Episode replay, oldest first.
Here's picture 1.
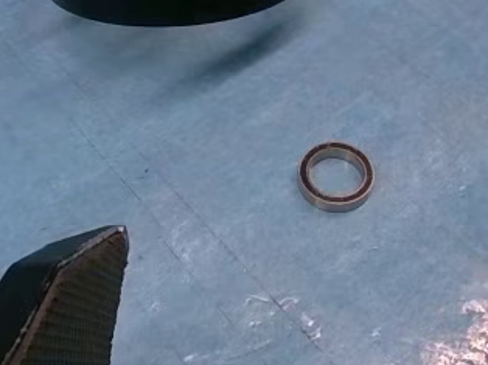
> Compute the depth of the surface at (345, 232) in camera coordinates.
Maybe 15.5 cm.
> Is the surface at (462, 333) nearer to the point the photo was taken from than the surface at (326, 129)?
Yes.
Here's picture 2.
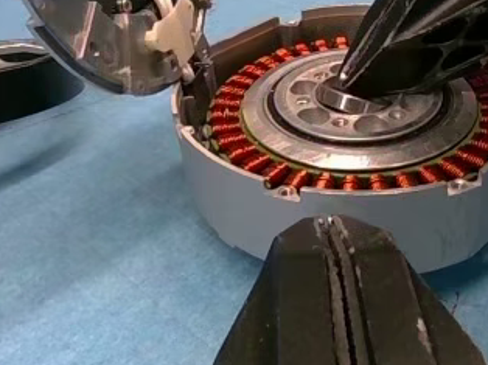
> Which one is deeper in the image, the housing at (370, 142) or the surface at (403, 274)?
The housing at (370, 142) is further away.
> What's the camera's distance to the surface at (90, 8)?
13.1 cm from the camera.
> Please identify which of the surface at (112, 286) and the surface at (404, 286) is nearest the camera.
Going with the surface at (404, 286).
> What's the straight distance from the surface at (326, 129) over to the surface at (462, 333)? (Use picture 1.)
Looks like 6.7 cm.
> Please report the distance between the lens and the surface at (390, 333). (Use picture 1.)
Somewhere near 13.9 cm.
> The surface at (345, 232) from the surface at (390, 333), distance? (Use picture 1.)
Roughly 2.8 cm.
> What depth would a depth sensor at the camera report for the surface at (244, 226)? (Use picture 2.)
Approximately 13.7 cm.
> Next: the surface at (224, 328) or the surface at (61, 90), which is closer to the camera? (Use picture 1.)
Pretty sure it's the surface at (224, 328).
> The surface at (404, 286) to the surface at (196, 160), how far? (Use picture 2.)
Straight line: 7.6 cm.
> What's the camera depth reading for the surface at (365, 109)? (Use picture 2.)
14.6 cm, roughly.
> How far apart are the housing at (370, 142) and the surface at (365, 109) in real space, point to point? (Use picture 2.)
1.2 cm or so.
